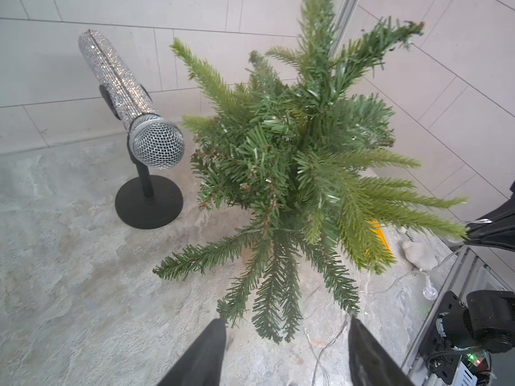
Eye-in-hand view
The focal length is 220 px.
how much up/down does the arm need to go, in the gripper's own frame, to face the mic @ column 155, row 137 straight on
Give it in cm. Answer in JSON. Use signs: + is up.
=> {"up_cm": 4.4}
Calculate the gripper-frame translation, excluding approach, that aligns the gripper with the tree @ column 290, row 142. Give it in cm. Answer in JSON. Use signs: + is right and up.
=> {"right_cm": 0.2, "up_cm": 4.1}
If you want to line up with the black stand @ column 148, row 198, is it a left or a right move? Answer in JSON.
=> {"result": "left"}
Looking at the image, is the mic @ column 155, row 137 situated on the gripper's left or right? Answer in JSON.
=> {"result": "left"}
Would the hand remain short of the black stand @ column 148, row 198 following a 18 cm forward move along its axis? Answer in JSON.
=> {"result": true}
